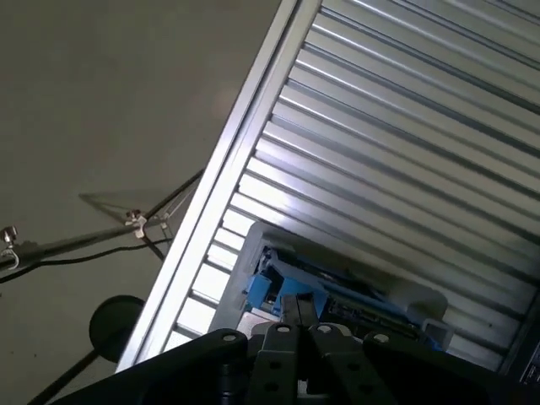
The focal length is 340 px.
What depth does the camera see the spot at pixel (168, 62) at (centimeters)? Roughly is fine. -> 116 cm.
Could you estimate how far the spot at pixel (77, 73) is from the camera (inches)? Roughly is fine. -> 46 in.
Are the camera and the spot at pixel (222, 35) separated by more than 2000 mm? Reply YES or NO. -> NO.
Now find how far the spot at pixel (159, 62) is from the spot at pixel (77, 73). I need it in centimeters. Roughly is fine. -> 30 cm.
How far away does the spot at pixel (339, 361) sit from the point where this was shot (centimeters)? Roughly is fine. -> 9 cm.
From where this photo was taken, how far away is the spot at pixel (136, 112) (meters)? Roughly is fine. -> 1.16 m.
